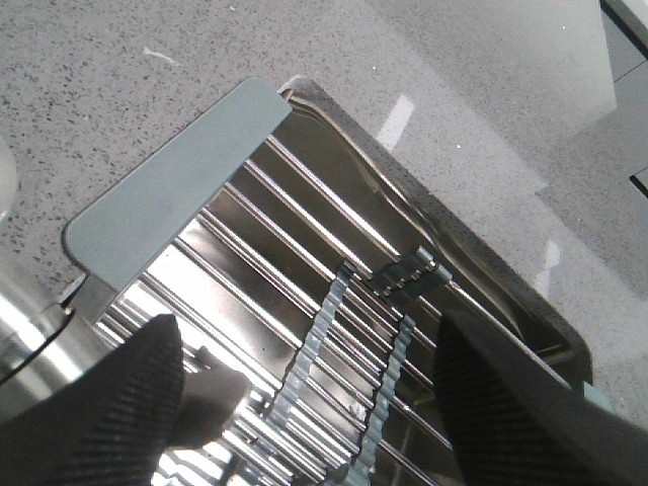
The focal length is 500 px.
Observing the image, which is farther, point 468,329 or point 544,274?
point 544,274

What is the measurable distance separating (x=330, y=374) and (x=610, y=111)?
2.580ft

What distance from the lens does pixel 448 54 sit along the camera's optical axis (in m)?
0.591

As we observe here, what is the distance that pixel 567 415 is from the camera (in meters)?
0.075

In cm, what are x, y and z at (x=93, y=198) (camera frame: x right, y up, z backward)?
(-11.0, 1.2, -25.0)

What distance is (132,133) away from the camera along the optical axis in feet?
0.929

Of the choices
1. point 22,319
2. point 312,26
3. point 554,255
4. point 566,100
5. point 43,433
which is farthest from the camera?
point 566,100

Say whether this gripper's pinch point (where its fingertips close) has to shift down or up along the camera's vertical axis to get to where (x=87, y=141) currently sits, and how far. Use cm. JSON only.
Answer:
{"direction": "up", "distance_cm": 7.3}

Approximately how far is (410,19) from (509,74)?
182 mm

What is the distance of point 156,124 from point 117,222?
7.6 centimetres

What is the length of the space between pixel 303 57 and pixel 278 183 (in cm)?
11.6

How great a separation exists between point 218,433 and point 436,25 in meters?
0.590

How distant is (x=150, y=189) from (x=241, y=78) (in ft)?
0.438

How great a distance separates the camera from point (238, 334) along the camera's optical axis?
0.326 metres

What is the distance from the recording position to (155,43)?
1.080ft

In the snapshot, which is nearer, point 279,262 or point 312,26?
point 279,262

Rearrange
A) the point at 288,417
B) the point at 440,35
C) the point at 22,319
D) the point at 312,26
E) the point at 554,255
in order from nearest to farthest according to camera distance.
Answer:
the point at 22,319 → the point at 288,417 → the point at 312,26 → the point at 554,255 → the point at 440,35

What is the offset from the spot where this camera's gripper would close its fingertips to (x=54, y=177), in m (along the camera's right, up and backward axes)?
(-0.127, 0.052, -0.123)

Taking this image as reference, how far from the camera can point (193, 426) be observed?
0.119 metres

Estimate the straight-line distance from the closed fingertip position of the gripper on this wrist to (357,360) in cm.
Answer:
26.1

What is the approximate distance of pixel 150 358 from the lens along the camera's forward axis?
0.306 feet

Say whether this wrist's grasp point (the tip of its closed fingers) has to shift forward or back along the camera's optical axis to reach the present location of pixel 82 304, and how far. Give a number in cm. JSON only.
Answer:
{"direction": "forward", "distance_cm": 11.7}

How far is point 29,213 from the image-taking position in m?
0.229

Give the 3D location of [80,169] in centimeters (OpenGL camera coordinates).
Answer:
(-11.9, 2.7, -25.4)

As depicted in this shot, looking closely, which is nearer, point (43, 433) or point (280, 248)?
point (43, 433)

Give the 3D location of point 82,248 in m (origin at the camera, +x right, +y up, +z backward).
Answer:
(-0.107, -0.012, -0.231)

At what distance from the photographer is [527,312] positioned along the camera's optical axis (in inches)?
17.82
